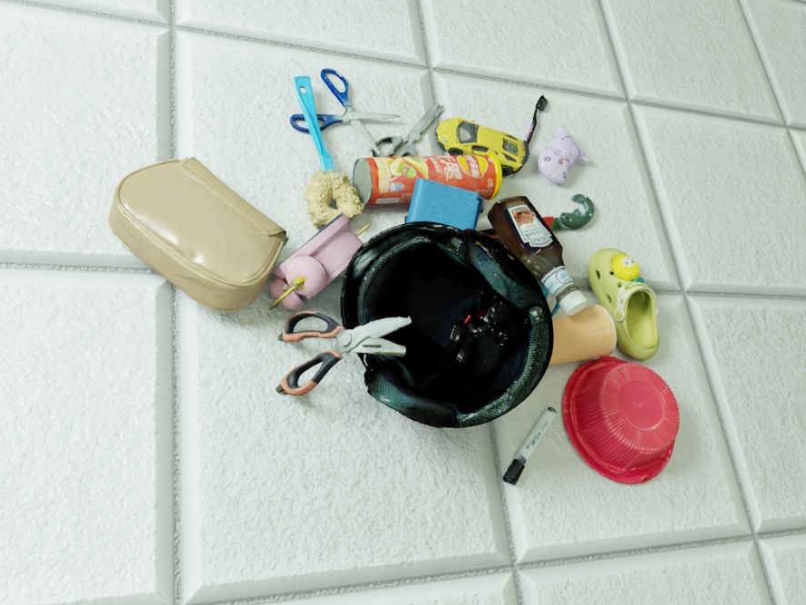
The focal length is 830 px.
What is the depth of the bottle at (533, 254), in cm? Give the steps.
Opposite edges: (498, 201), (585, 308)
True size parallel to the image plane ≈ 19.8 cm
Size in pixels = √((585 - 498)² + (308 - 201)²) = 138 px
Depth = focal length · true size / size in pixels = 830 · 19.8 / 138 = 119.1 cm
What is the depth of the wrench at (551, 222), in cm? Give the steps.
Opposite edges: (492, 236), (590, 199)
True size parallel to the image plane ≈ 16.6 cm
Size in pixels = √((590 - 492)² + (236 - 199)²) = 105 px
Depth = focal length · true size / size in pixels = 830 · 16.6 / 105 = 131.2 cm
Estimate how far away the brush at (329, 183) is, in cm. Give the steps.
Opposite edges: (293, 78), (352, 217)
True size parallel to the image plane ≈ 21.5 cm
Size in pixels = √((352 - 293)² + (217 - 78)²) = 151 px
Depth = focal length · true size / size in pixels = 830 · 21.5 / 151 = 118.2 cm
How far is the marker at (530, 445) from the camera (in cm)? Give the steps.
Opposite edges: (552, 407), (507, 483)
True size parallel to the image plane ≈ 12.1 cm
Size in pixels = √((552 - 507)² + (483 - 407)²) = 88 px
Depth = focal length · true size / size in pixels = 830 · 12.1 / 88 = 114.1 cm
